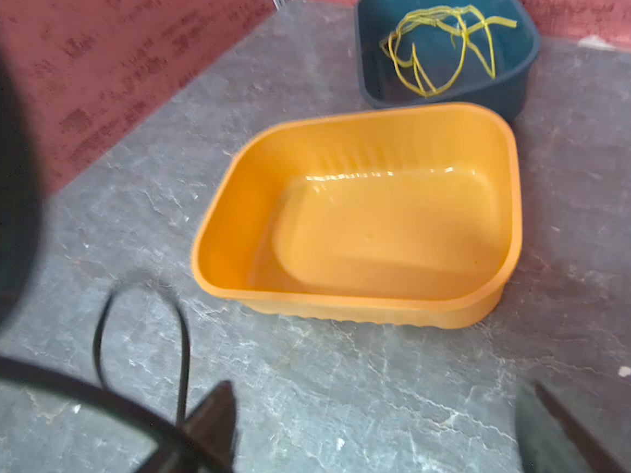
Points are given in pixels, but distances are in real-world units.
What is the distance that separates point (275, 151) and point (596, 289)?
29.0 centimetres

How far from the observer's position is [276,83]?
1.722 ft

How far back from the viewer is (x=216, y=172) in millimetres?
468

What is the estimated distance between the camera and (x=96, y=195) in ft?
1.789

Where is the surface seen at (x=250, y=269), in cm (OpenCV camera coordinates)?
(-5.6, 2.6, 34.9)

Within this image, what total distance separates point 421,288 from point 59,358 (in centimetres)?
35.4

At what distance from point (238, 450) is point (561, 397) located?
218 mm

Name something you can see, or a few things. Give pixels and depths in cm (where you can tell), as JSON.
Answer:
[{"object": "yellow tray", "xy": [363, 313]}, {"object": "blue tray", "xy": [510, 92], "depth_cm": 28.4}]

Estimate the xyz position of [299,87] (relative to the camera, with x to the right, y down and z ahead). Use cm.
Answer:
(-2.0, -19.2, 49.7)

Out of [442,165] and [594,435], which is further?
[442,165]

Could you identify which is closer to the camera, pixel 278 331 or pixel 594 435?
pixel 594 435

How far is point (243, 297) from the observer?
0.266 meters

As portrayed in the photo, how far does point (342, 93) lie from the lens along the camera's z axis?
0.455 m

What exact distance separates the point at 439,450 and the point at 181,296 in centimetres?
26.5

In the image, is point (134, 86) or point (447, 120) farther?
point (134, 86)

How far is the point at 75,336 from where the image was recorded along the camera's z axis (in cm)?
41.4

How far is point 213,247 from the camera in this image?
0.323 meters

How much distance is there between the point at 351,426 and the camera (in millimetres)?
260
